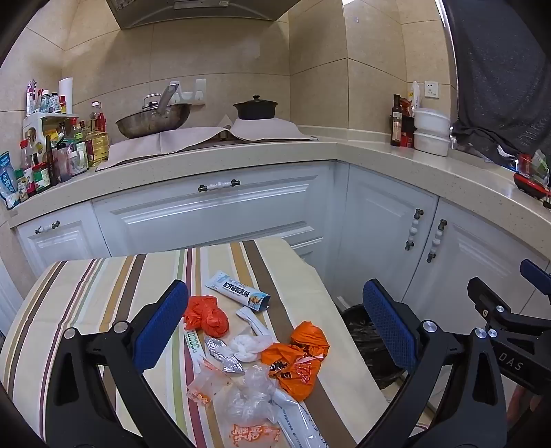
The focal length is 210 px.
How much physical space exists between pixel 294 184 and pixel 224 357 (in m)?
0.56

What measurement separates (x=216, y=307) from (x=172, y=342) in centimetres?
9.6

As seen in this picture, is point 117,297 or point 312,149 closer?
point 117,297

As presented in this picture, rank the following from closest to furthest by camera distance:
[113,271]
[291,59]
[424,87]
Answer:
[113,271] < [424,87] < [291,59]

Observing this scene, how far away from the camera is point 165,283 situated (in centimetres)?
37.9

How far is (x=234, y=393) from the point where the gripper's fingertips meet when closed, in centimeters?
16.8

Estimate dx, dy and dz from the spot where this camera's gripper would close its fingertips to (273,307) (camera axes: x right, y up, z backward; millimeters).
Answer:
(-6, -106, -203)

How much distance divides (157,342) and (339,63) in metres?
0.99

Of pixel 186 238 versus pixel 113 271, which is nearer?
pixel 113 271

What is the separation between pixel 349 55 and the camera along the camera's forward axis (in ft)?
2.05

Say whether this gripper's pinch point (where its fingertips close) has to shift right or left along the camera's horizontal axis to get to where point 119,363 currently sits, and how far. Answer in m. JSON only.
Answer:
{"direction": "left", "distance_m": 0.051}

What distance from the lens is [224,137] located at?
586mm

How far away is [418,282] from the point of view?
0.49 metres

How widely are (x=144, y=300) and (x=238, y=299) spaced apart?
191 mm

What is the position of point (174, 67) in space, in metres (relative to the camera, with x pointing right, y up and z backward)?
(-0.518, 0.784, -0.765)

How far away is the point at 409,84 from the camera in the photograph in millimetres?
785

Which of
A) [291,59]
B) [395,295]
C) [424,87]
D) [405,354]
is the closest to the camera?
[405,354]

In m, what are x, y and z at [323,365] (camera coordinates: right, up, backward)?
(0.063, -0.190, -0.234)

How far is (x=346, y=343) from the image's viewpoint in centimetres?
26.2

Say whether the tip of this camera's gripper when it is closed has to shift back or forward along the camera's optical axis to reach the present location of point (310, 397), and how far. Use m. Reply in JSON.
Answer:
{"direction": "forward", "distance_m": 0.060}

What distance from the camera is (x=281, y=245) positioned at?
1.679 feet

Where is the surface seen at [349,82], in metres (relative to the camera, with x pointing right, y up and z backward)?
(0.287, 0.555, -0.676)

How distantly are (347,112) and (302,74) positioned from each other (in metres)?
0.42

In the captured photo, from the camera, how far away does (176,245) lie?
59.6 cm

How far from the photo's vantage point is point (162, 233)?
561mm

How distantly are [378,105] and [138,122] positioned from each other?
976 mm

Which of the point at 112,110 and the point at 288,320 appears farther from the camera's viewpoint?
the point at 112,110
